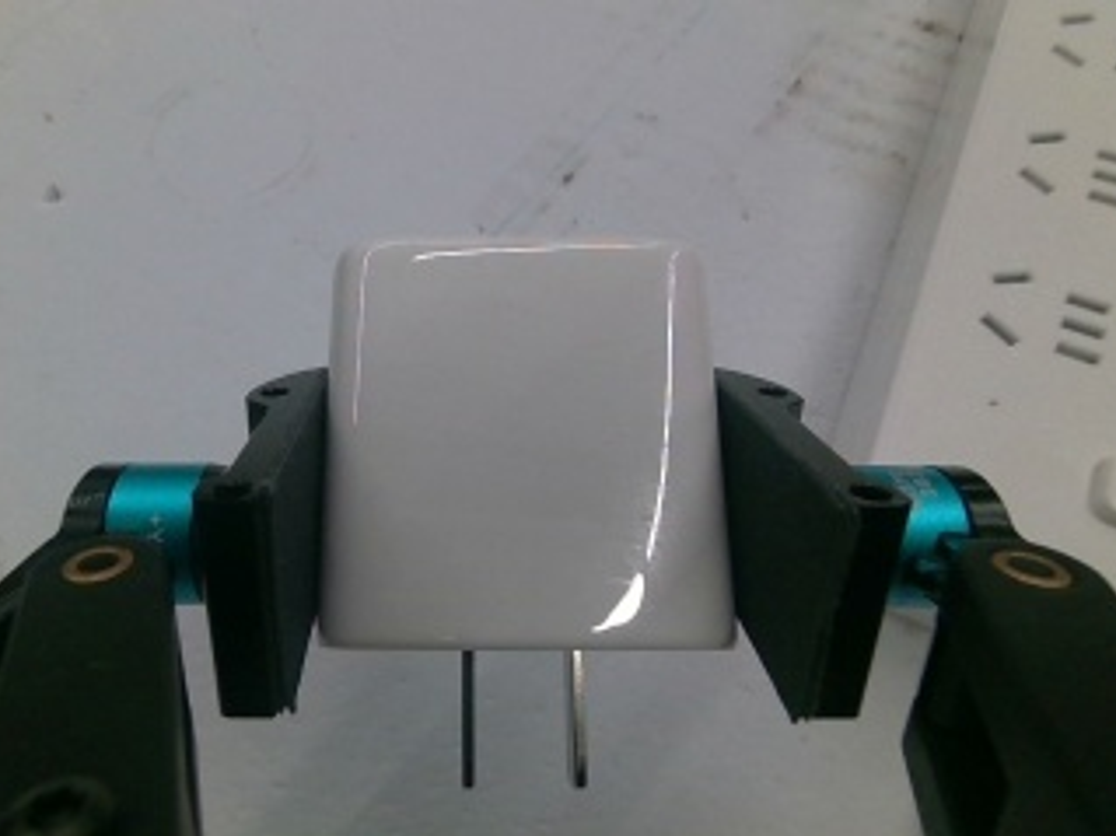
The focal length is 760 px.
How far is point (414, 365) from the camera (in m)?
0.082
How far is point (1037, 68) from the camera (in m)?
0.179
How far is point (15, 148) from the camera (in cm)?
23.3
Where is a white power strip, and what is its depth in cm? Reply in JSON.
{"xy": [1023, 376], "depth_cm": 14.6}
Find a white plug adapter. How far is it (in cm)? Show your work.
Position in the image: (526, 515)
Edge pixels: (528, 243), (528, 648)
Span in the image = 648 - 243 = 405 px
True span ~ 4.4 cm
Depth = focal length * true span / span in the image = 760 * 4.4 / 405 = 8.3 cm
